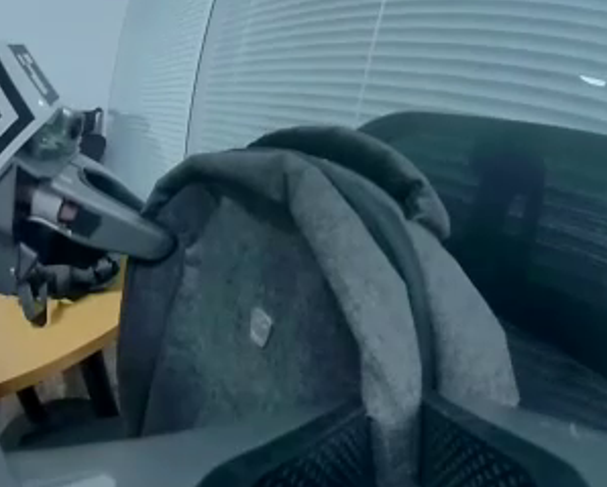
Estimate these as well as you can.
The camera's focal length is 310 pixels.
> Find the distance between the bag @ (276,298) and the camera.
0.16 meters
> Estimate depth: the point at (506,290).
0.21 meters
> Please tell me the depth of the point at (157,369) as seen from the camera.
0.21 meters
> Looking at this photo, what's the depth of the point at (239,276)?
0.18 meters
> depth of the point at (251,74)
0.63 meters
